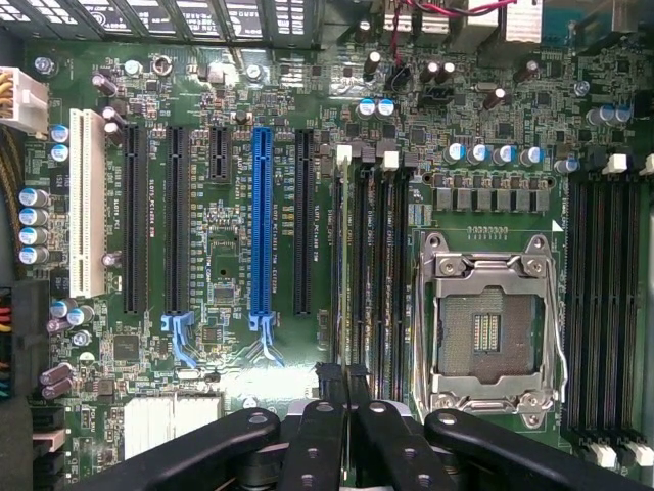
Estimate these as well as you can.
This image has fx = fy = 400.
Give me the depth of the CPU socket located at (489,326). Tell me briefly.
The CPU socket located at (489,326) sits about 8.2 inches away.

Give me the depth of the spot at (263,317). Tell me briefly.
The spot at (263,317) sits about 7.7 inches away.

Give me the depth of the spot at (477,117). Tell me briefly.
The spot at (477,117) sits about 8.2 inches away.

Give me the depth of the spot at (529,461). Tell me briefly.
The spot at (529,461) sits about 3.3 inches away.

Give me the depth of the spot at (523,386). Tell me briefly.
The spot at (523,386) sits about 8.2 inches away.

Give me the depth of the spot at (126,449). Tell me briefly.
The spot at (126,449) sits about 7.5 inches away.

